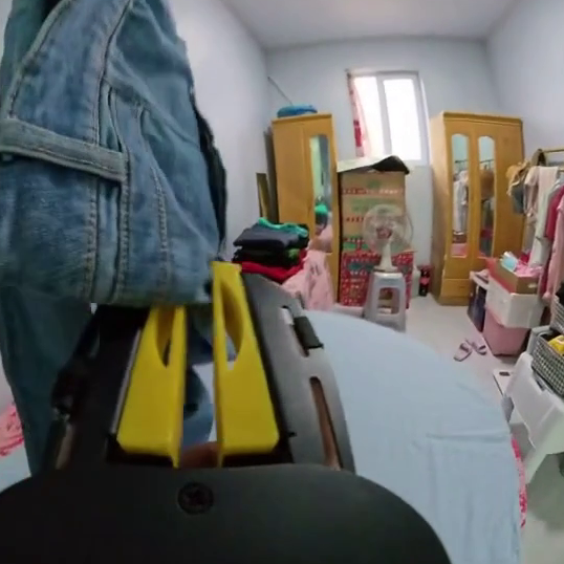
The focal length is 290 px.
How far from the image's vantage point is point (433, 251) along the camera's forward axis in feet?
11.028

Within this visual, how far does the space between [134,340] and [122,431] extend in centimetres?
2.8

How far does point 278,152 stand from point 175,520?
3250 millimetres

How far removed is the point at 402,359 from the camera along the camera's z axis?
0.929 meters

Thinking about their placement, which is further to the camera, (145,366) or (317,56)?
(317,56)

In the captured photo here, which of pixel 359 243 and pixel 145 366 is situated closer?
pixel 145 366

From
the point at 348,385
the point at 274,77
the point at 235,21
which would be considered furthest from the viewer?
the point at 274,77

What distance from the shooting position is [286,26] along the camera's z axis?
2.701 m

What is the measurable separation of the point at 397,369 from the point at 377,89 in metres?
3.610

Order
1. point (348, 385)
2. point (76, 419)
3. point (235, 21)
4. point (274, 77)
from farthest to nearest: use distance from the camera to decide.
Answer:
1. point (274, 77)
2. point (235, 21)
3. point (348, 385)
4. point (76, 419)

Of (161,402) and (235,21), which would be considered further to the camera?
(235,21)

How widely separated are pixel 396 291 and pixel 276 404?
9.349ft

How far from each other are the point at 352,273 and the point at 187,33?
2.633 meters

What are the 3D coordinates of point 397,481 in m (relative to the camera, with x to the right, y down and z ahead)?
(0.260, 0.392, 0.507)

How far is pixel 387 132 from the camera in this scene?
334.2 centimetres

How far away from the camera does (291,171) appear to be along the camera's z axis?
3.001 meters

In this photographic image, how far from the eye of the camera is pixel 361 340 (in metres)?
1.054

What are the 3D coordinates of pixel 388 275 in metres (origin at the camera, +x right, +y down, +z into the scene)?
(0.976, -0.060, 2.644)

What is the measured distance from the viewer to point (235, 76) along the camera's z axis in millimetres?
2305

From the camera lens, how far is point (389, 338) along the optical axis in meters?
1.054

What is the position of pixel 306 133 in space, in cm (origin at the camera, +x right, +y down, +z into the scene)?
(32.1, -153.0, 287.7)

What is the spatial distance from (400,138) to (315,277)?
2327mm

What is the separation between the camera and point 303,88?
128.29 inches
